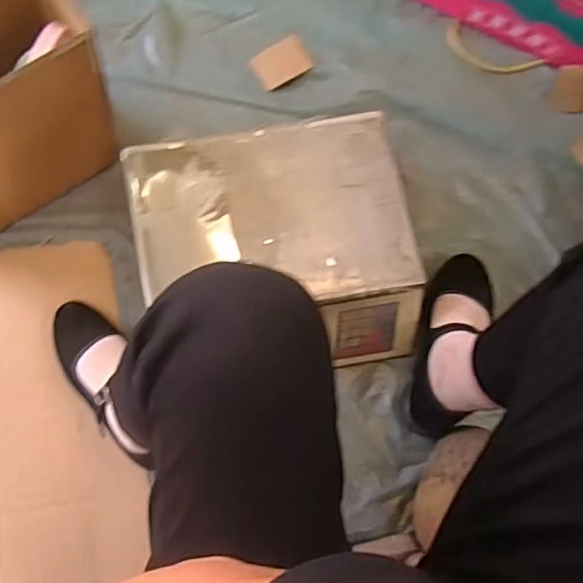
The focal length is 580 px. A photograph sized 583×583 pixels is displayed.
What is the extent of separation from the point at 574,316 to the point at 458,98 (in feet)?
2.01

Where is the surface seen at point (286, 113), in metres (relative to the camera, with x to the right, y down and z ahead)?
(-0.019, -0.251, 0.885)

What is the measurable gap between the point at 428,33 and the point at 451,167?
0.693 ft

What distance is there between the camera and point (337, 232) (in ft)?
2.43

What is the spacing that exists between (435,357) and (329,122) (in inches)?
12.46

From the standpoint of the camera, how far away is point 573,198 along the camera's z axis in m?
0.93

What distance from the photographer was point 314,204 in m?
0.74

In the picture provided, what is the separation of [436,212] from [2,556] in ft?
2.42

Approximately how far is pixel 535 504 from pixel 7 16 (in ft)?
2.37

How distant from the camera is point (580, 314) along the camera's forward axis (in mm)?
438

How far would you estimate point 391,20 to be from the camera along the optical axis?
0.95 m

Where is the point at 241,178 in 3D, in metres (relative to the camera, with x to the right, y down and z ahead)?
(-0.069, -0.134, 0.728)

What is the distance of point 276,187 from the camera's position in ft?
2.41

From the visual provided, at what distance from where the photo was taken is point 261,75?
89.3cm

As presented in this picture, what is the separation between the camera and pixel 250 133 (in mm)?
749

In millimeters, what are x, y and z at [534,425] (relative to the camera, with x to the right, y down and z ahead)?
(161, 97, 439)

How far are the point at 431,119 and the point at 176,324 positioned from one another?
2.324 feet

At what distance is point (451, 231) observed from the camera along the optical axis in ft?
2.90

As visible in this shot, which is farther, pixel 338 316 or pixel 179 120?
pixel 179 120
